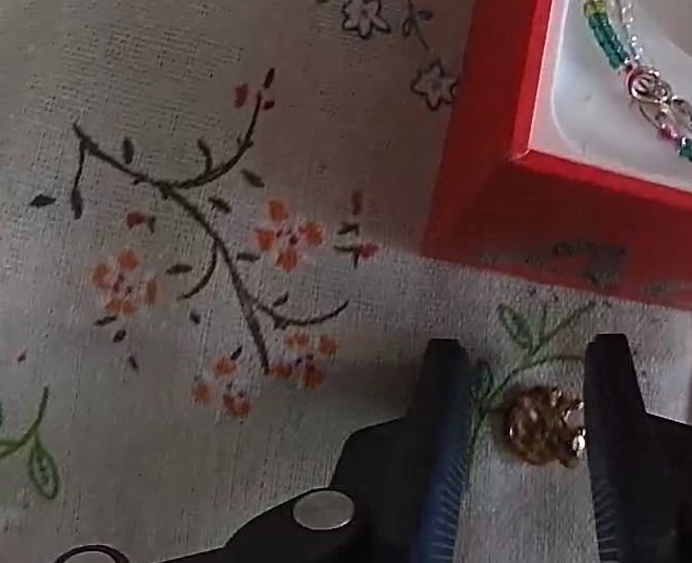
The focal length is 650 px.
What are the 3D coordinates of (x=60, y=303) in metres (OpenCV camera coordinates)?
(-0.046, 0.005, 0.119)

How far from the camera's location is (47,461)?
0.383 ft

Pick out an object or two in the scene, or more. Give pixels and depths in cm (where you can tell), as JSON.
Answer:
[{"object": "small gold earring", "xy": [540, 424], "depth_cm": 13.0}, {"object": "beaded bracelet", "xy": [639, 82]}]

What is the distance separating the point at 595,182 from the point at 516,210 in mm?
16

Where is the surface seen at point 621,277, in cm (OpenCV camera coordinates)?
(4.3, 0.0, 11.7)

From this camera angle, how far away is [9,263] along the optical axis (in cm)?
11.8

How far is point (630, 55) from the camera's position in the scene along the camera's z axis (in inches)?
3.93

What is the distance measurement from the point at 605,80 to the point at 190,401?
0.259ft

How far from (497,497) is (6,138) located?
101 mm

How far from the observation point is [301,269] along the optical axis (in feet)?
0.418

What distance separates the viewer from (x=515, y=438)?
0.129m

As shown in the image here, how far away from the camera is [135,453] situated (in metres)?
0.119

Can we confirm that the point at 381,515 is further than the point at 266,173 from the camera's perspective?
No

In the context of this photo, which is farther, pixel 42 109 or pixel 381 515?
pixel 42 109

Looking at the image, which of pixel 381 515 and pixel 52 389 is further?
pixel 52 389

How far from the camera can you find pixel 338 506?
0.281 ft

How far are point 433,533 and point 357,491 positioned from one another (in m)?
0.011

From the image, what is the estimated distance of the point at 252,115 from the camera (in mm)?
127
